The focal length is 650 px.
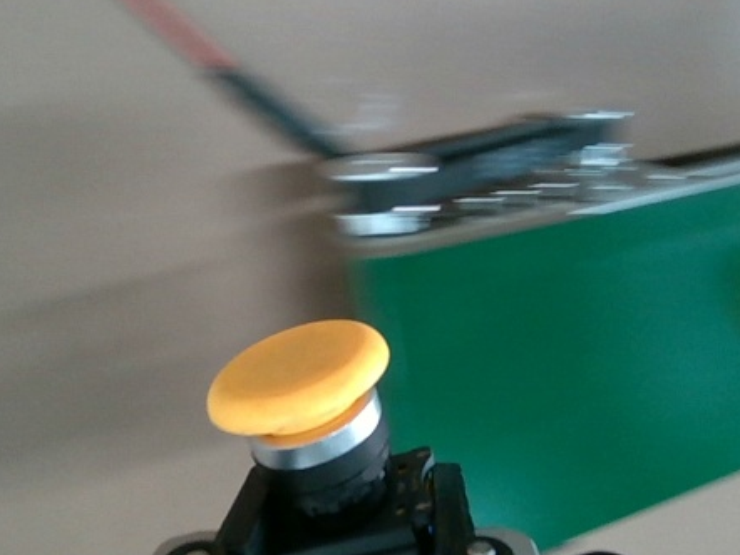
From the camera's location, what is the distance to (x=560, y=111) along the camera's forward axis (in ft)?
0.94

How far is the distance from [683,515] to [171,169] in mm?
389

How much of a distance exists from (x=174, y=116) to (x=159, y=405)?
0.12 m

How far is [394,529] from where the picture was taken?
0.435 feet

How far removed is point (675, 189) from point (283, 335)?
0.17 m

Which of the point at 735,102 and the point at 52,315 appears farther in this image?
the point at 735,102

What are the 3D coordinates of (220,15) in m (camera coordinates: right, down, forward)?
(-0.053, -0.092, 0.227)

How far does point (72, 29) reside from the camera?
214 millimetres

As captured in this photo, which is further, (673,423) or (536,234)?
(673,423)

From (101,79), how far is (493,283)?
0.496 ft

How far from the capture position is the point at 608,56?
283 mm

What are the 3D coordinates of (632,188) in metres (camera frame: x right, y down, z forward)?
(0.098, -0.033, 0.236)

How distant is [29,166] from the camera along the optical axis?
22.5 cm

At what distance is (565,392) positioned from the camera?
0.823 ft

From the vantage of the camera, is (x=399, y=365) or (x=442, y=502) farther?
(x=399, y=365)

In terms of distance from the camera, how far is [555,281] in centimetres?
23.0

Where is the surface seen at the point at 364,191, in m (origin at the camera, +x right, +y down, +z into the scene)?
(-0.002, -0.027, 0.199)

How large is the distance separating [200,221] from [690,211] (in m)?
0.19

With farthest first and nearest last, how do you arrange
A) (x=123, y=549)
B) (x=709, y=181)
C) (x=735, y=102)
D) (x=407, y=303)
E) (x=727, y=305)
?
(x=735, y=102), (x=123, y=549), (x=727, y=305), (x=709, y=181), (x=407, y=303)

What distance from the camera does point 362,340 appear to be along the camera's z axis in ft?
0.45

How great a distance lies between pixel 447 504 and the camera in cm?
13.9

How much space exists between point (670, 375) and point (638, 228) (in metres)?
0.07

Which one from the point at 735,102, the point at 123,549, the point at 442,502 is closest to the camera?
the point at 442,502
